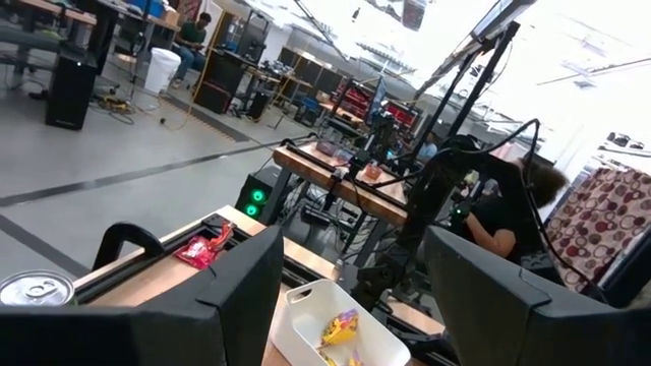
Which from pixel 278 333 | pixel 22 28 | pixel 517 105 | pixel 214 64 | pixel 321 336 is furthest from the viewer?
pixel 214 64

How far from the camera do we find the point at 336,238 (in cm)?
297.2

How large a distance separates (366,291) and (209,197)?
244.5 centimetres

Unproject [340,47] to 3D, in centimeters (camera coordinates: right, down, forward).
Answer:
(19.8, -216.2, 513.1)

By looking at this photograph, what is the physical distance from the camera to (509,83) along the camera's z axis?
450.5cm

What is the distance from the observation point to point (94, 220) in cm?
193.2

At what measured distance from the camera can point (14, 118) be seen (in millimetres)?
2565

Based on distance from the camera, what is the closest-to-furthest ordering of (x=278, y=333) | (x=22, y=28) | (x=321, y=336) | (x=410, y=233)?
(x=278, y=333), (x=321, y=336), (x=410, y=233), (x=22, y=28)

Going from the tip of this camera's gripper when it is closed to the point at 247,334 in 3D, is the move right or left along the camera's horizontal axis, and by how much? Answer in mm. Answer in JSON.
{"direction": "left", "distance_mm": 28}

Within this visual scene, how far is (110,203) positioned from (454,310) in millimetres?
2524

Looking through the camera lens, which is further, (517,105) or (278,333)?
(517,105)

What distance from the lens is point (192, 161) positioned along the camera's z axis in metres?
3.38

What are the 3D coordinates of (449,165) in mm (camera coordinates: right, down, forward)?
(214, -36, 581)

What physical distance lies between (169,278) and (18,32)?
3.51m

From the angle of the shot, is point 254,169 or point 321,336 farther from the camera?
point 254,169

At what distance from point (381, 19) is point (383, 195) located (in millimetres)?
4017

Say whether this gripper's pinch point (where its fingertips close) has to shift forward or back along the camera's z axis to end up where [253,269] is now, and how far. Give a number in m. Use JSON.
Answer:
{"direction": "back", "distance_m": 0.036}

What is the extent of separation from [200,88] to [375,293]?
17.739 feet

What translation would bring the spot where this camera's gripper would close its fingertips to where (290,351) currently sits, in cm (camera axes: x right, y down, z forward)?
(-6.6, 23.2, 38.7)

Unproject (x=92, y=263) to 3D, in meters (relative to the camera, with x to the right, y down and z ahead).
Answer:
(-1.182, 0.392, 1.638)

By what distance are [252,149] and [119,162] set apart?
6.949ft

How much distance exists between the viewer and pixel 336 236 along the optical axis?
299.2cm

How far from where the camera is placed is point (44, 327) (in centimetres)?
3.4

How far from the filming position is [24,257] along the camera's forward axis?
4.892ft

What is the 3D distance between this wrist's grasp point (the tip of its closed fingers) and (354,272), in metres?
0.72

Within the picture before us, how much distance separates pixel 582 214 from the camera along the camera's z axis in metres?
3.10

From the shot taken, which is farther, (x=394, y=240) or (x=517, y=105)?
(x=517, y=105)
